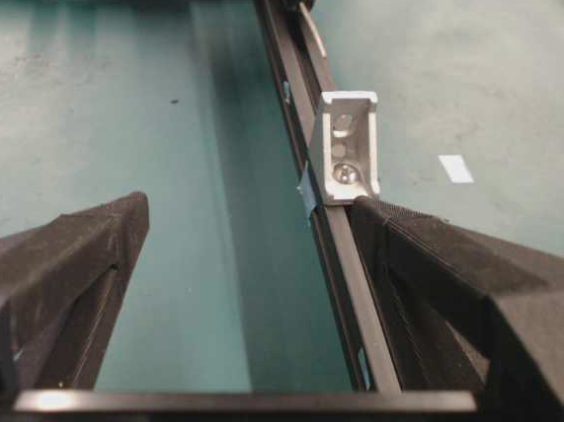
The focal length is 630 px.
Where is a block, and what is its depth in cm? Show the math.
Pixel: (347, 146)
Edge pixels: (342, 90), (345, 203)
Span in pixels = sqrt((345 - 342)**2 + (203 - 90)**2) = 113 px
Real span ~ 3.8 cm
Distance from the camera = focal length * real span / span in pixels = 630 * 3.8 / 113 = 21.2 cm
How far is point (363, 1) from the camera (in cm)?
39.3
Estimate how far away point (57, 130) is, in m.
0.285
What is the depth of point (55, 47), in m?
0.331
